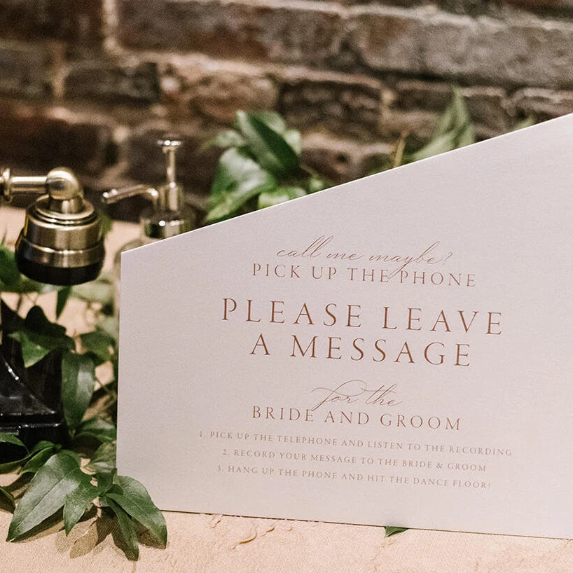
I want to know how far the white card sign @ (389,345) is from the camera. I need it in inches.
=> 32.4in
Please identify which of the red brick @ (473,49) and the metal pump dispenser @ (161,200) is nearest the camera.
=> The metal pump dispenser
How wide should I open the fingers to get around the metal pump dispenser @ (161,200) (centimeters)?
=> 7.7cm
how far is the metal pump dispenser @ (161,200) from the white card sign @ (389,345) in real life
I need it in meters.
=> 0.230m
